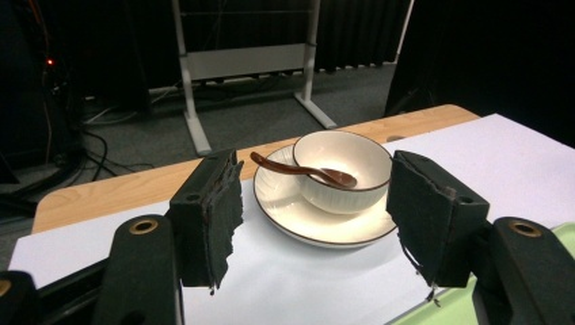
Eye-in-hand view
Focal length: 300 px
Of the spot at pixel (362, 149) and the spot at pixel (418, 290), the spot at pixel (418, 290) is lower.
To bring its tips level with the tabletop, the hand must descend 19 cm.
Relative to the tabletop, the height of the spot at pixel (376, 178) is 5 cm.
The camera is 26 cm above the tabletop.
